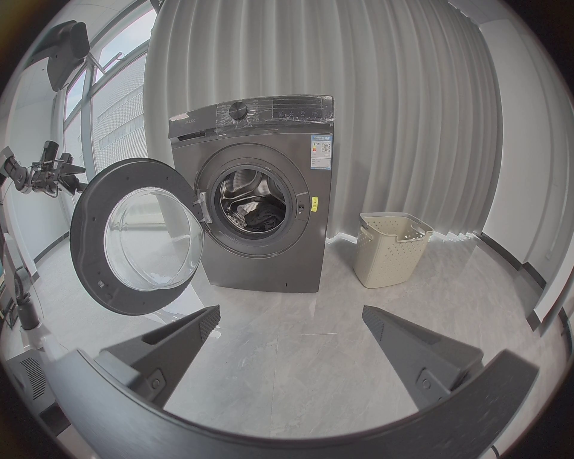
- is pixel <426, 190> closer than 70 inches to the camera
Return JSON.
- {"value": true}
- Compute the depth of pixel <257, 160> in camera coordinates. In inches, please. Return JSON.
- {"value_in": 18.8}
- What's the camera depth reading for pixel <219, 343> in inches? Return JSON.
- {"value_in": 20.0}
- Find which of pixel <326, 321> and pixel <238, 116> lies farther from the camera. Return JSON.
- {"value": "pixel <326, 321>"}
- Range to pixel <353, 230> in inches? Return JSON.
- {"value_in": 46.8}
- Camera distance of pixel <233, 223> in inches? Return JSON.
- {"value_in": 26.4}
